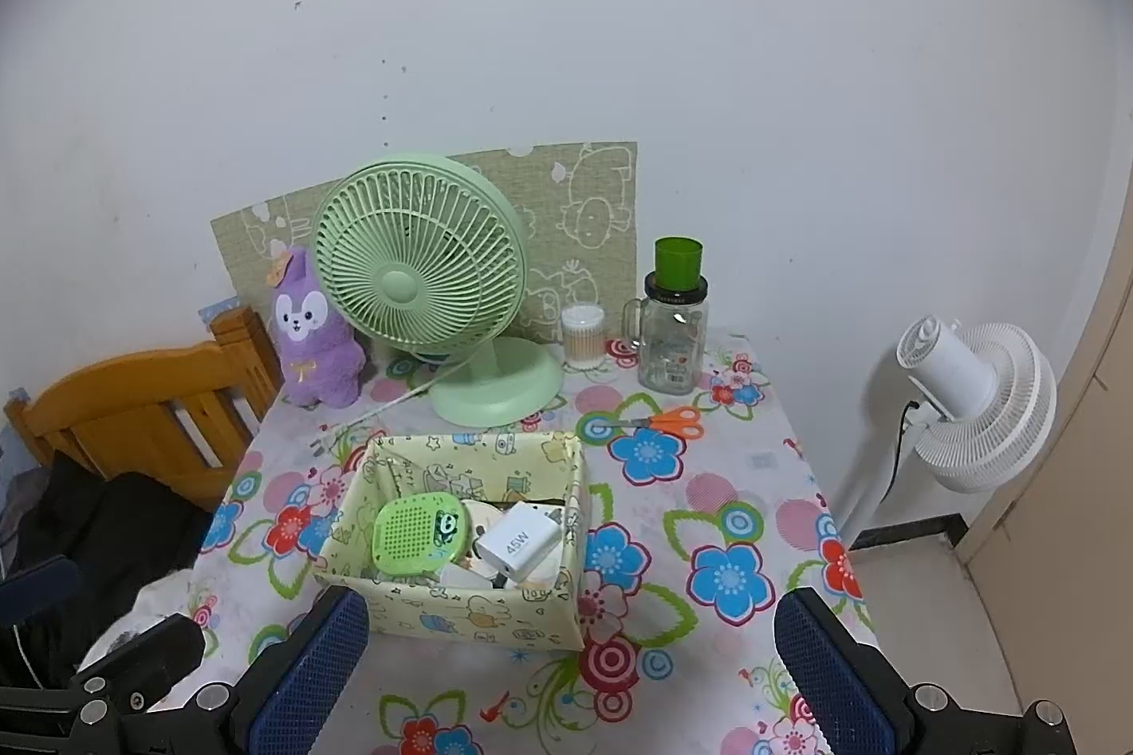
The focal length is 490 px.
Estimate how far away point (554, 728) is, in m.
0.338
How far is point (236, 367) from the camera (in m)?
0.640
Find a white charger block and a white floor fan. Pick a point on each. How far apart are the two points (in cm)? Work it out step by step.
White charger block: at (527, 533), depth ≈ 40.4 cm
White floor fan: at (983, 422), depth ≈ 54.3 cm
Gap across the image ≈ 66.6 cm
Depth gap = 54.3 − 40.4 = 13.9 cm
Distance = √(gap across the image² + depth gap²) = √(66.6² + 13.9²) = 68.0 cm
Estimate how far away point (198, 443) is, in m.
0.796
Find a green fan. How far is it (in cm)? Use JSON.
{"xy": [416, 242], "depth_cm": 37.3}
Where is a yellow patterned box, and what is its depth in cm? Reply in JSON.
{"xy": [492, 465], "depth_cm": 44.2}
